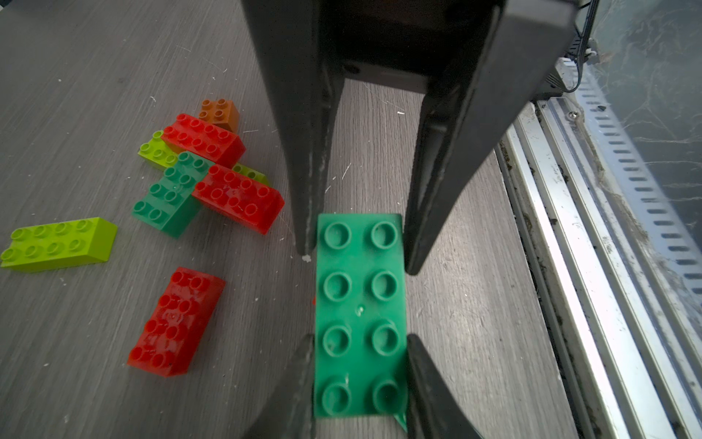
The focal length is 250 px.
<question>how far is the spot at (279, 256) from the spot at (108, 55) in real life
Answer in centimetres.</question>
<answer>38.8 centimetres</answer>
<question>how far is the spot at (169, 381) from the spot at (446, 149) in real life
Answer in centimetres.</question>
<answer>22.9 centimetres</answer>
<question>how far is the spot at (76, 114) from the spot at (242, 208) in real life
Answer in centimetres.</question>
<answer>28.3 centimetres</answer>
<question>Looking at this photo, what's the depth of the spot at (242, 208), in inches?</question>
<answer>7.5 inches</answer>
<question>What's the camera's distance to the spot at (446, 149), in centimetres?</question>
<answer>7.1 centimetres</answer>
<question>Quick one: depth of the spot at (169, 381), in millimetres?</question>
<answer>174 millimetres</answer>
